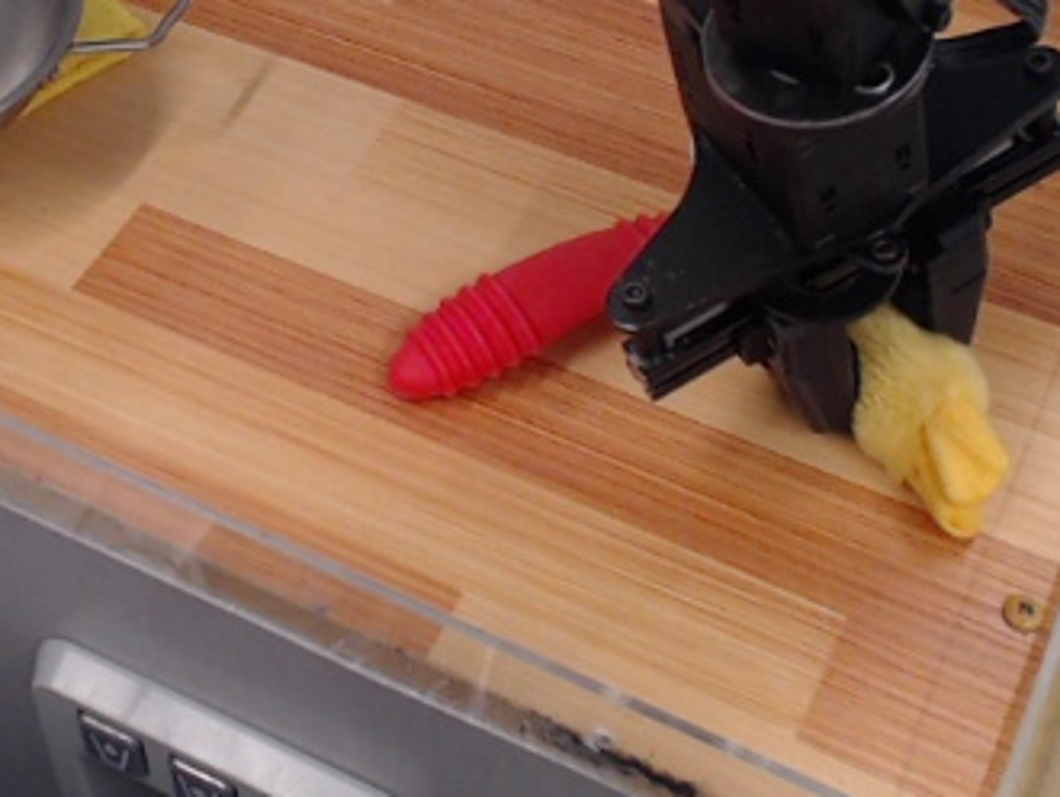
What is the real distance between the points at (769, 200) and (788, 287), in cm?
2.0
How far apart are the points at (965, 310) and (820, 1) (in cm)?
11.5
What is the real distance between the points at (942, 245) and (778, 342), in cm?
3.9
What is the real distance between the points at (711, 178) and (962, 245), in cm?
5.1
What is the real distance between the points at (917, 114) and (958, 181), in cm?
3.9
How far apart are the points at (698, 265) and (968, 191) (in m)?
0.06
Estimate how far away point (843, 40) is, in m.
0.32
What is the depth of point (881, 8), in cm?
32.7
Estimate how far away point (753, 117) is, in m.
0.34
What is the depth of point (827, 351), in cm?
39.1
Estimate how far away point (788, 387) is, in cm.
39.3
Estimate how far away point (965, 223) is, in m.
0.39
